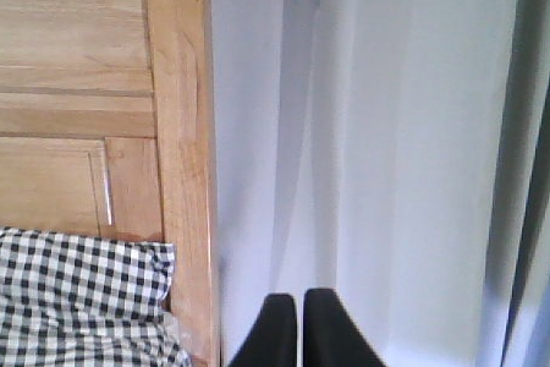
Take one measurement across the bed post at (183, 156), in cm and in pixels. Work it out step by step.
Actual size ≈ 6.9 cm
Endpoints: (157, 158), (213, 155)
Apparent size = √((213 − 157)² + (158 − 155)²) = 56 px
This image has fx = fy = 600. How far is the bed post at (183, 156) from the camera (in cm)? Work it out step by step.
Distance = focal length × actual size ÷ apparent size = 600 × 6.9 ÷ 56 = 73.9 cm
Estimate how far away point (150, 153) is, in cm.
75.4
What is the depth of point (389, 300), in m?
0.928
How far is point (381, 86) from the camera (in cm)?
81.0
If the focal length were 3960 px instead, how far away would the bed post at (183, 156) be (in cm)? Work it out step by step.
Distance = focal length × actual size ÷ apparent size = 3960 × 6.9 ÷ 56 = 487.9 cm
